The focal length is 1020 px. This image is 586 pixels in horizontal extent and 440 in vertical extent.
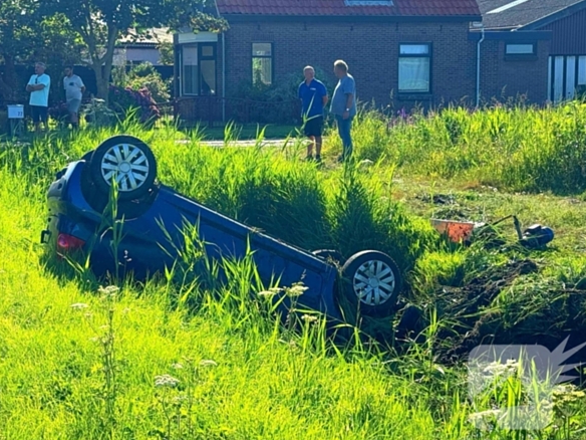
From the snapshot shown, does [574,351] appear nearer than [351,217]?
Yes

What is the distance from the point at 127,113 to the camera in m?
14.0

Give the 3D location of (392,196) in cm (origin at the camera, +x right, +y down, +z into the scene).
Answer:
(122, -29, 1245)

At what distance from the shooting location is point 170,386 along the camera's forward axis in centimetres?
459

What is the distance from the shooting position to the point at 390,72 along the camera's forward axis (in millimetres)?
33672

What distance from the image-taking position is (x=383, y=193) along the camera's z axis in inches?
430

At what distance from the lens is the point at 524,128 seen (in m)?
15.5

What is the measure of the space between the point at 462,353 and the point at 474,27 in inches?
1245

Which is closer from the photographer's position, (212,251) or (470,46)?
(212,251)

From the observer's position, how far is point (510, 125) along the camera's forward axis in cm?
1602

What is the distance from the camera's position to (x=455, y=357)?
26.4 ft

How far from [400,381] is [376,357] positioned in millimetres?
408

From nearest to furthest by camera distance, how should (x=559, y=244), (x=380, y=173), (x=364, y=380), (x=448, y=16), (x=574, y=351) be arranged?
1. (x=364, y=380)
2. (x=574, y=351)
3. (x=559, y=244)
4. (x=380, y=173)
5. (x=448, y=16)

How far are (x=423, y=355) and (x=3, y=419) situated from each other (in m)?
3.38

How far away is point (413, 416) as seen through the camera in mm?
5495

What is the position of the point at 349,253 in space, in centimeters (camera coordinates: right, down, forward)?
(56, 33, 1003)

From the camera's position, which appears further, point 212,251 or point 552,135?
point 552,135

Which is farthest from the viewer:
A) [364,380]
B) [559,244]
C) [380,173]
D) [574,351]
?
[380,173]

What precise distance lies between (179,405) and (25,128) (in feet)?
64.8

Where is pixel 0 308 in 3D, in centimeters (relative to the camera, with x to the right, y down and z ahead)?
(-188, 57, 651)

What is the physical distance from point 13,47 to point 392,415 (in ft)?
76.9

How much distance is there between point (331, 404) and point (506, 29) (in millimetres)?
33416

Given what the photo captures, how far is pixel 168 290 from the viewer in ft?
24.2
